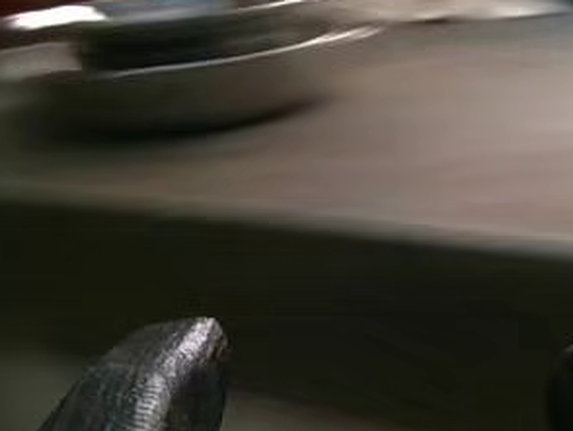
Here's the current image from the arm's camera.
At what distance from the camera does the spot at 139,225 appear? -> 29.0 cm
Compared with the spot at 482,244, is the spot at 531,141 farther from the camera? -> Yes
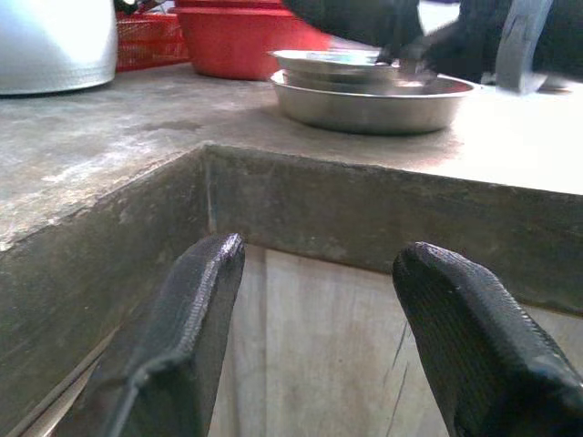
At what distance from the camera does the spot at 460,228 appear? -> 22.9 cm
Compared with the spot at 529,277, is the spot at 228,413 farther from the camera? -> Yes
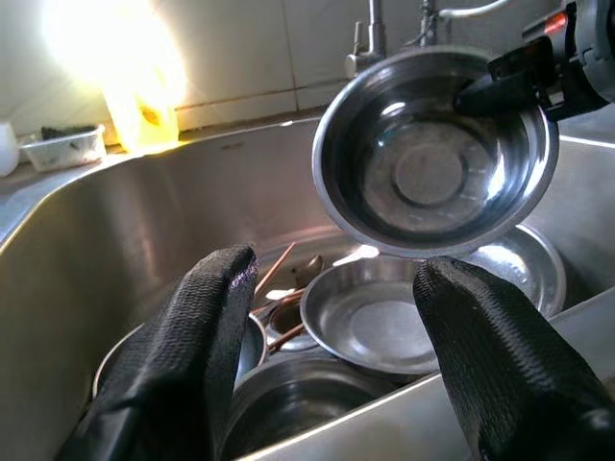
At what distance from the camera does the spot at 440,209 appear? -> 29.8 cm
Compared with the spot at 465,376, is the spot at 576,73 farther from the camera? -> Yes
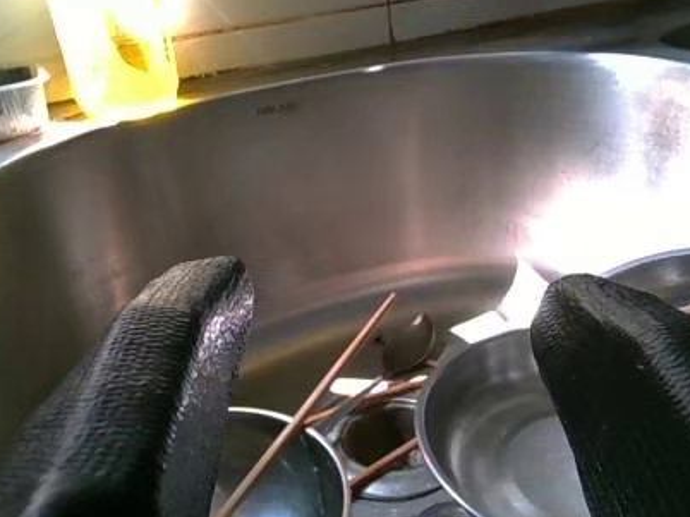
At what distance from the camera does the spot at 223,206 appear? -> 51.9 cm
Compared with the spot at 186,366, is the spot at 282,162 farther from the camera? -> Yes
